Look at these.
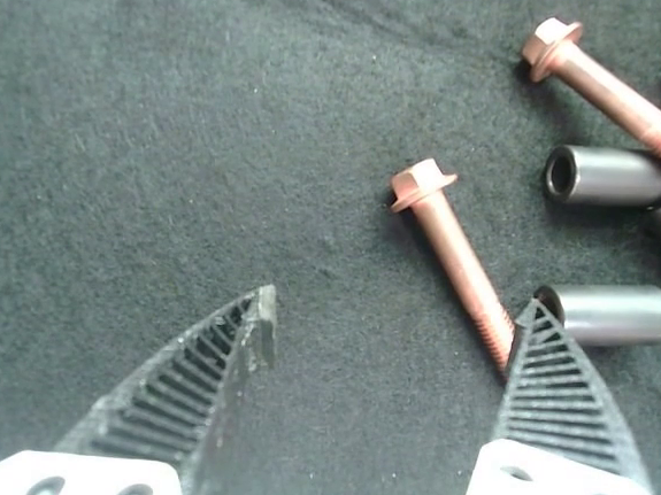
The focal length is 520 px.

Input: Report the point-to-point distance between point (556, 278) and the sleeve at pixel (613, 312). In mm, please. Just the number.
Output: 20
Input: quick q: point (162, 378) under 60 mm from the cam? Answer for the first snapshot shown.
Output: Nope.
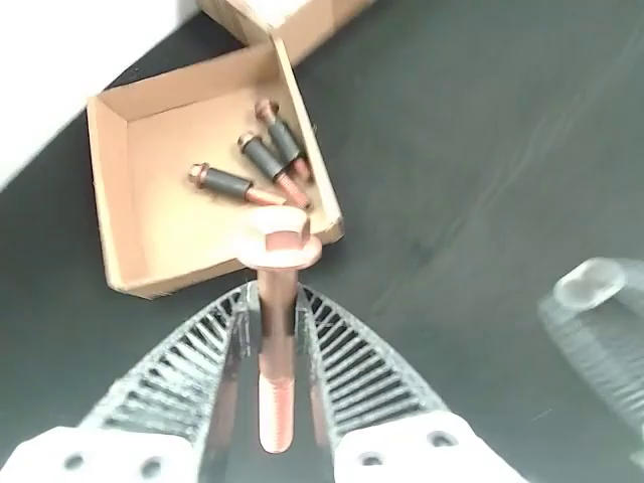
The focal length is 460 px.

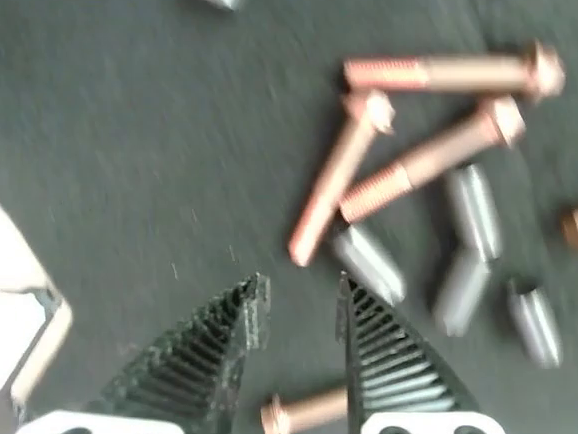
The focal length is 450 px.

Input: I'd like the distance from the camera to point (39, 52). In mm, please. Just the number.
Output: 178
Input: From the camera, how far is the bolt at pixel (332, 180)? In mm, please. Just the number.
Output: 189
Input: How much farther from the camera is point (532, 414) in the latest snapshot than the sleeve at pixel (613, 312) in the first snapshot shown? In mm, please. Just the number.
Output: 87
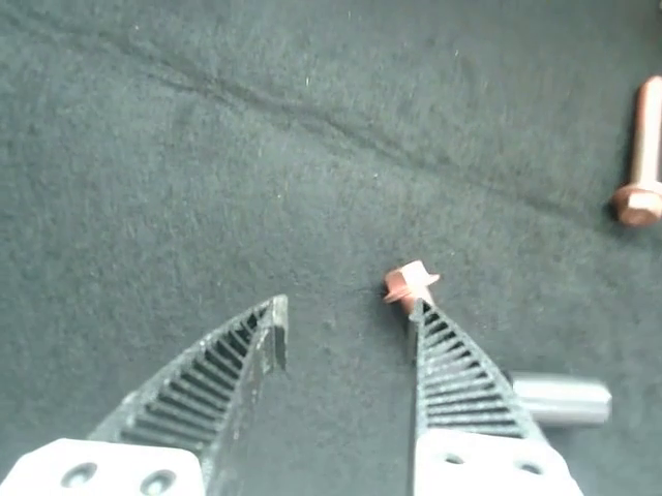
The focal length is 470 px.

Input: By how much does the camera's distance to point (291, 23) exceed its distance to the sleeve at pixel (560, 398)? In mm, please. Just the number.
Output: 50
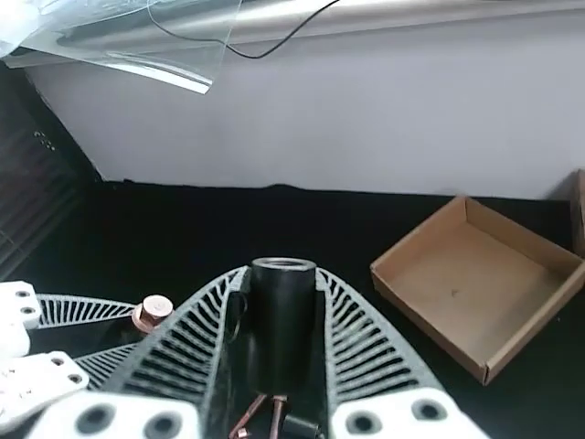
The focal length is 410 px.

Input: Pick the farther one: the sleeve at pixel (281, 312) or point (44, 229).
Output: point (44, 229)
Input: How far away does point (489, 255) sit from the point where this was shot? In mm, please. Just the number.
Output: 477
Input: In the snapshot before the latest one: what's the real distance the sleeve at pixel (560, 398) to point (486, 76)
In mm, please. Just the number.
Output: 140
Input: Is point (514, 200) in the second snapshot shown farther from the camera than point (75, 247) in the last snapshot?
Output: Nope.
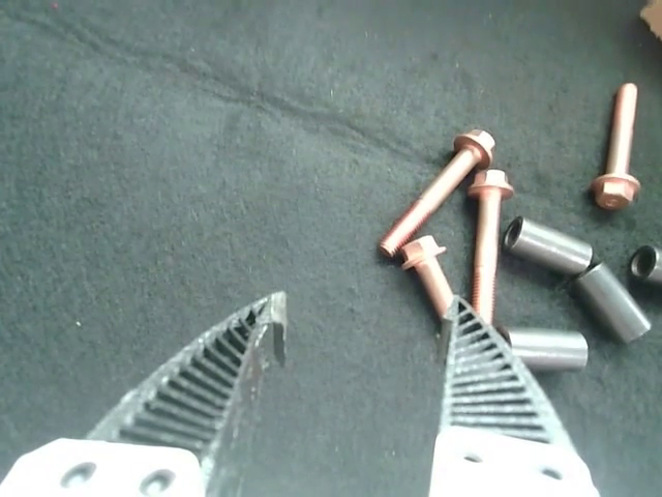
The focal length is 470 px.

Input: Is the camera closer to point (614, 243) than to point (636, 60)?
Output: Yep.
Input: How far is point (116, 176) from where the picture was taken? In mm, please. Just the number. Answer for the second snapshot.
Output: 378
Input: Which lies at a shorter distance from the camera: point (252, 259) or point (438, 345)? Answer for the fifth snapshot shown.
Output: point (438, 345)
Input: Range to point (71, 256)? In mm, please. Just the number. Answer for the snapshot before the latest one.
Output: 684
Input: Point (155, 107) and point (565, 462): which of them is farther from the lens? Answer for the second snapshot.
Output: point (155, 107)
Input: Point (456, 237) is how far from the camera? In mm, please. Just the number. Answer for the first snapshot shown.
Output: 152
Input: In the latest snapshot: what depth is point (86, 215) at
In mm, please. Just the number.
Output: 206
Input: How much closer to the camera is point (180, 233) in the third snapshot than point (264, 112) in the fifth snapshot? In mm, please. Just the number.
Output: 361
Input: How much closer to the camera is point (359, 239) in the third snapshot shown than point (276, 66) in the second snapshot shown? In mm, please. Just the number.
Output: 221
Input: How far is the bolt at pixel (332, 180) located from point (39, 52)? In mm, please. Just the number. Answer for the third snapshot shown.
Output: 127
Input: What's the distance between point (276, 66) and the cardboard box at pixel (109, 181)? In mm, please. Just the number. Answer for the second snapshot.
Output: 177
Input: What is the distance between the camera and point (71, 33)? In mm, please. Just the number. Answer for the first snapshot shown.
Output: 158
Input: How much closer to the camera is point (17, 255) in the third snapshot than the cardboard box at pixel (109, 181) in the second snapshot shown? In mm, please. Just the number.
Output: 165
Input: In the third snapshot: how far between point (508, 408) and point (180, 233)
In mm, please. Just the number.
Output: 188
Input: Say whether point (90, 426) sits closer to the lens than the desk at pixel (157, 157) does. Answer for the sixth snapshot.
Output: Yep.
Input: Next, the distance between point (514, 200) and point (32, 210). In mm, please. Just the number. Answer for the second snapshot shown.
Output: 395
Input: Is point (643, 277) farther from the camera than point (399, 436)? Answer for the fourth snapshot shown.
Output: Yep.
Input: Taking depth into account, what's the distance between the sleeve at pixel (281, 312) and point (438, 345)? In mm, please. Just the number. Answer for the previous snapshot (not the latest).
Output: 357
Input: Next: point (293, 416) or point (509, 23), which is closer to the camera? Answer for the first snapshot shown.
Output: point (293, 416)
